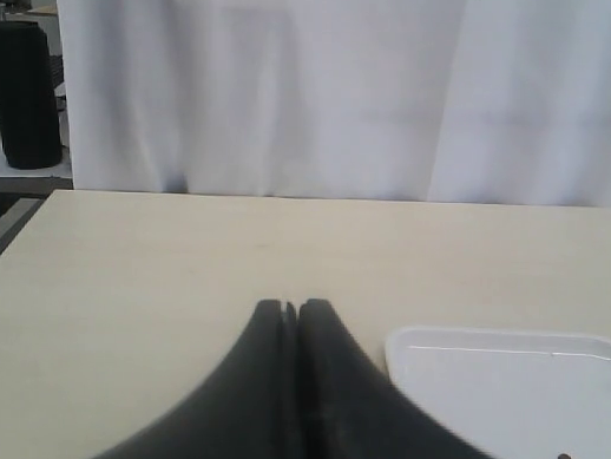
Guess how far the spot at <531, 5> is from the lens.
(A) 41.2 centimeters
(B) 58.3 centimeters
(B) 58.3 centimeters
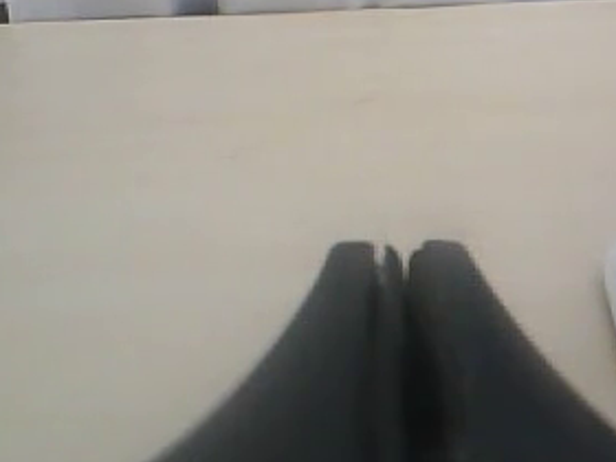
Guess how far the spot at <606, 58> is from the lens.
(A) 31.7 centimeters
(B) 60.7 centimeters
(B) 60.7 centimeters
